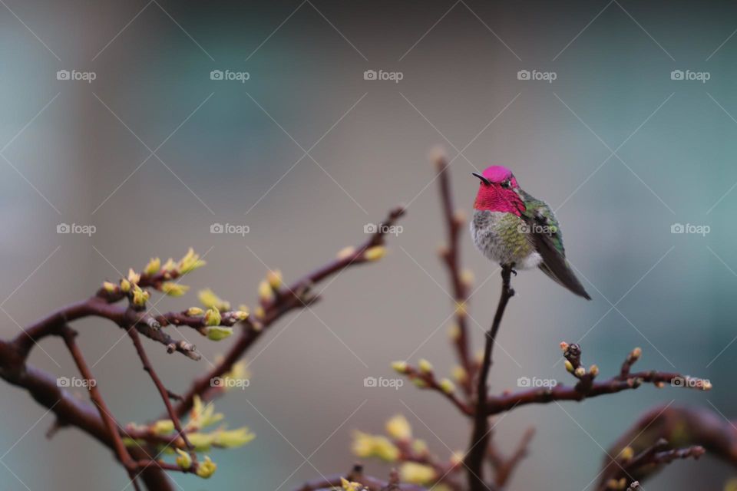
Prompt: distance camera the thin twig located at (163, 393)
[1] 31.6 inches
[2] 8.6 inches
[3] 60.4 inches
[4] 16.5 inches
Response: [4] 16.5 inches

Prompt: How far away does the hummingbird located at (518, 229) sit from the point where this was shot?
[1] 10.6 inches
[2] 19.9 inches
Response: [2] 19.9 inches

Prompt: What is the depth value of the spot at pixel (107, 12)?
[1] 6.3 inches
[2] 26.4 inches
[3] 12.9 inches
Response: [2] 26.4 inches

